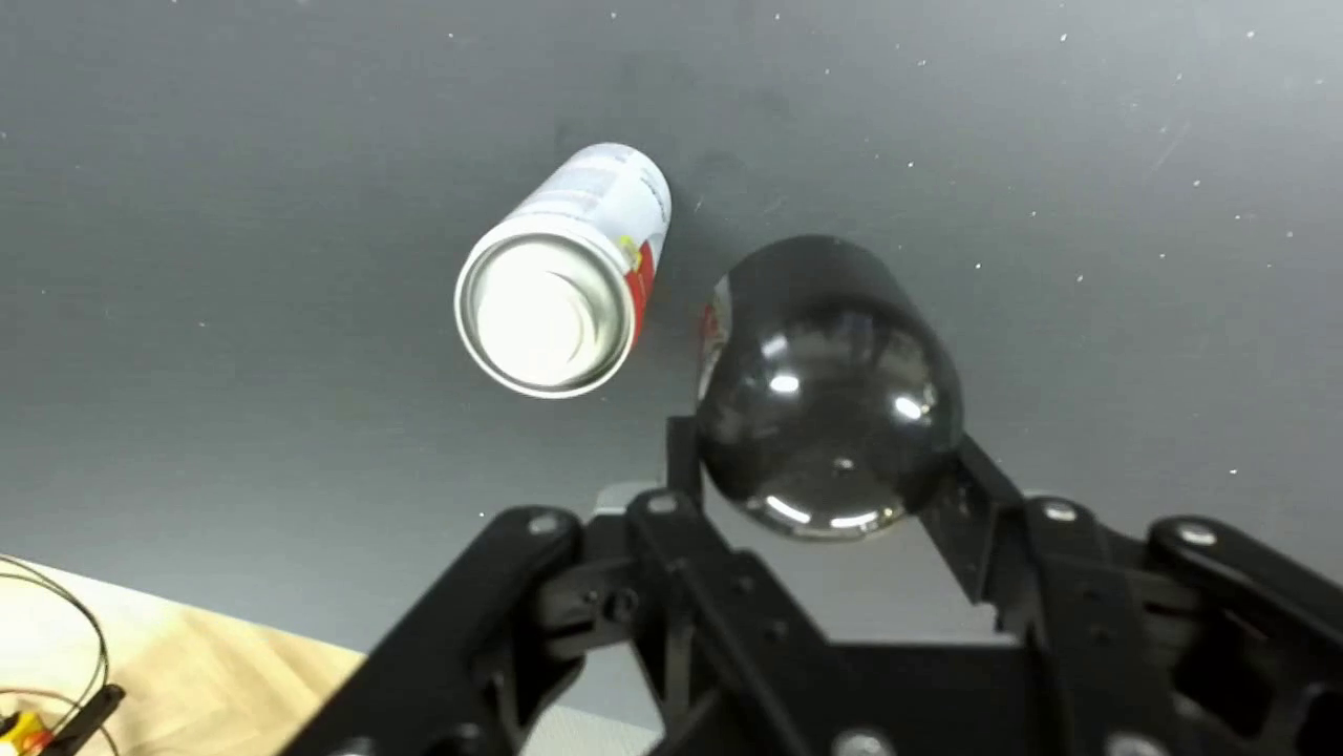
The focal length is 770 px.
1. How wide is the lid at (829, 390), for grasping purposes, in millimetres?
49 millimetres
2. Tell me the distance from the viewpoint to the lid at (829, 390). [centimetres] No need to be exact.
14 centimetres
